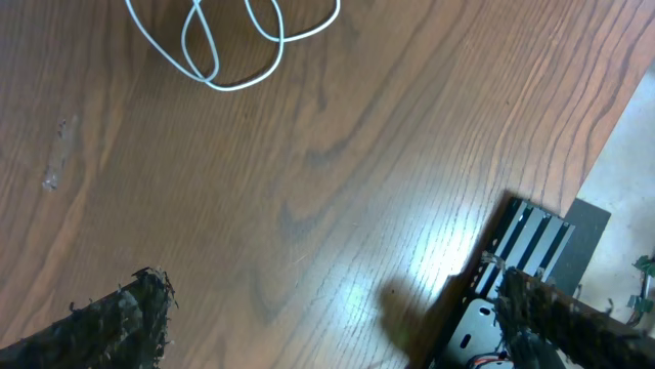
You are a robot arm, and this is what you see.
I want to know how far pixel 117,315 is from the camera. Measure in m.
It's about 0.075 m away.
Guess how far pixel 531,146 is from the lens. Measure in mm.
Maybe 333 mm.
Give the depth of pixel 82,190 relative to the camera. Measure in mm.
Roughly 338 mm.
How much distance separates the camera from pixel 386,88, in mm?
I'd estimate 326 mm.
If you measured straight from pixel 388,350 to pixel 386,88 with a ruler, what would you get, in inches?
Straight line: 10.8 in.
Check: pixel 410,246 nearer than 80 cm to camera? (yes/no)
yes
